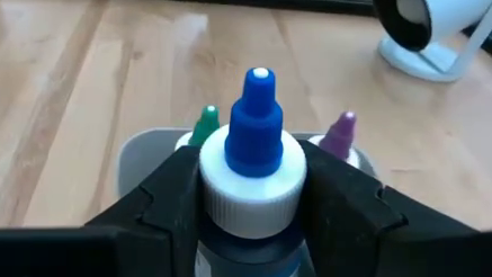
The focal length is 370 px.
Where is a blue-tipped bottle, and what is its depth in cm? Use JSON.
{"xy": [251, 152], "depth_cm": 8.3}
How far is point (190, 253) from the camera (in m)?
0.08
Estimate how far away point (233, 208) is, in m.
0.08
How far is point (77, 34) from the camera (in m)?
0.43
